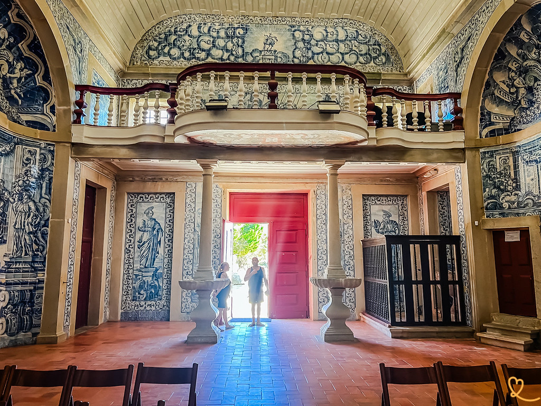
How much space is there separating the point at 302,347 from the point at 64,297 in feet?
14.0

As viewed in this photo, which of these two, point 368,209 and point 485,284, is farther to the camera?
point 368,209

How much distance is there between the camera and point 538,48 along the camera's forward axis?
6316 millimetres

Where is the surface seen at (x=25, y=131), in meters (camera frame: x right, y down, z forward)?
(-4.28, -1.24, 6.45)

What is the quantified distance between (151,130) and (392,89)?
14.7 feet

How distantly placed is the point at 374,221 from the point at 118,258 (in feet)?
20.4

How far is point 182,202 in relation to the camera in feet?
29.3

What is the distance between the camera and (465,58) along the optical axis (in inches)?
277

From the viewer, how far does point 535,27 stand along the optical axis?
6152mm

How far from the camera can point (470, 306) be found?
22.5ft

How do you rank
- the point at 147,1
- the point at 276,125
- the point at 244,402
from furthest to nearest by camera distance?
1. the point at 147,1
2. the point at 276,125
3. the point at 244,402

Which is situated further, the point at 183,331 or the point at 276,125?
the point at 183,331

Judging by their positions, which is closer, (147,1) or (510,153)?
(510,153)

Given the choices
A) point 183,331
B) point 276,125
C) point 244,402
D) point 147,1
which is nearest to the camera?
point 244,402

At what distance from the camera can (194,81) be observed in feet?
29.6

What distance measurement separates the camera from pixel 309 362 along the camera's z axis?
512 centimetres

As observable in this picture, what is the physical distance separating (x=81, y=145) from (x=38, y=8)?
88.7 inches

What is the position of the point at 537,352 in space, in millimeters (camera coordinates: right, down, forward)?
(4104, 2294, 5672)

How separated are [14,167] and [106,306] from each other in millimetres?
3717

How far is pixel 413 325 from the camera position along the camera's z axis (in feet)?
22.6

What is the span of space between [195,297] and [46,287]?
3214 mm

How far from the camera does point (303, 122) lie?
6066 millimetres

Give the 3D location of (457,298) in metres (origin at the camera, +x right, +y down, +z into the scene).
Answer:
(3.62, 1.86, 7.14)
